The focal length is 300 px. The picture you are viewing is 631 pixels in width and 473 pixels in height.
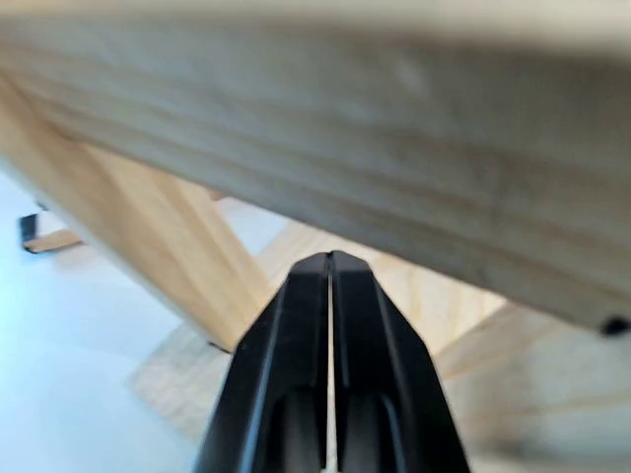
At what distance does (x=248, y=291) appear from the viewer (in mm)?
160

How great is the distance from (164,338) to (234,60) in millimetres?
167

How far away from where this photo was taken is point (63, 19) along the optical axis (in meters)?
0.057

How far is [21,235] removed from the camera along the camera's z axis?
9.52 inches

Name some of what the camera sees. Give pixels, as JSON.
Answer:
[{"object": "crossbar", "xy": [344, 128]}]

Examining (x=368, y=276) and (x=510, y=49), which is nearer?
(x=510, y=49)

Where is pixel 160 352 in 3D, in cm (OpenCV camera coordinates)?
(-9.0, 5.7, 16.9)

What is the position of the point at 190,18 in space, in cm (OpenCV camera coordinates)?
(-2.1, -3.8, 4.9)

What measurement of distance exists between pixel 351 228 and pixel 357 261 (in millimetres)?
18

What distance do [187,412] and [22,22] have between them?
154 mm

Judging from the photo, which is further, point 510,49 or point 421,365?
point 421,365

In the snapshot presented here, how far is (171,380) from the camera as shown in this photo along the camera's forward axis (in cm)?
15.8

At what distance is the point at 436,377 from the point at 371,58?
0.188ft

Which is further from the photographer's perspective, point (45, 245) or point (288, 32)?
point (45, 245)

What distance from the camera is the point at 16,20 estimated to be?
0.061m

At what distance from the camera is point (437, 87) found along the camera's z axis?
43 millimetres

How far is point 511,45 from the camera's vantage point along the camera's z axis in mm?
36

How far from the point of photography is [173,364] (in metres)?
0.164
